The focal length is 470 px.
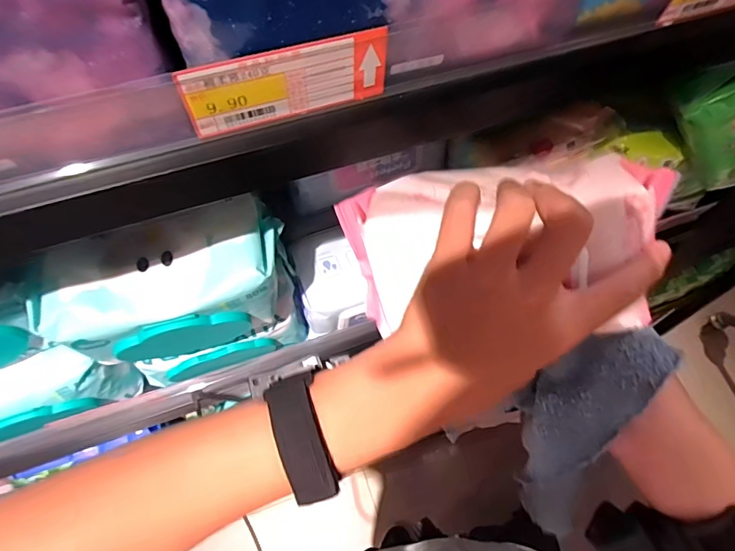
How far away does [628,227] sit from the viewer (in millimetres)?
247

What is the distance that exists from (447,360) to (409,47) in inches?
6.18

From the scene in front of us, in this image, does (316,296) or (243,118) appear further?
(316,296)

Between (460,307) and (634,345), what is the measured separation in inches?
4.93

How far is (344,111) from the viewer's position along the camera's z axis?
24.8 cm

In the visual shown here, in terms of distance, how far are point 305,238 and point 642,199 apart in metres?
0.288

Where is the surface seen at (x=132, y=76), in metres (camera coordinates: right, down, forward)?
(-0.096, -0.081, 0.190)

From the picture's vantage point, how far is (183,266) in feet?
1.075

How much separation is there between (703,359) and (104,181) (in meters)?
1.774

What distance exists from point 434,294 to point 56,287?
0.251 metres

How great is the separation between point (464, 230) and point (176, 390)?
36.7 cm

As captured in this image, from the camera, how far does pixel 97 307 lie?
1.016ft

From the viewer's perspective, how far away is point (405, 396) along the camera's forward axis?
244 millimetres

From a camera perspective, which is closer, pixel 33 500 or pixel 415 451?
pixel 33 500

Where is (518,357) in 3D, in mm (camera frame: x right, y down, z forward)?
(77, 42, 239)

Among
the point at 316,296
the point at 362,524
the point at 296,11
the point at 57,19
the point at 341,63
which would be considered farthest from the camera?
the point at 362,524

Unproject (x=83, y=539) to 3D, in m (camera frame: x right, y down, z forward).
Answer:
(-0.316, 0.295, 0.520)

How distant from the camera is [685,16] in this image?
0.889ft

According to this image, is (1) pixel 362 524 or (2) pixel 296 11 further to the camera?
(1) pixel 362 524

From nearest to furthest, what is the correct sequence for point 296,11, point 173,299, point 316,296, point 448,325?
point 296,11 < point 448,325 < point 173,299 < point 316,296

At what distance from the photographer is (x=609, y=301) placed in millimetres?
251

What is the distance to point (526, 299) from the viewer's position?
231mm

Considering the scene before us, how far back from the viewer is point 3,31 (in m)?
0.158
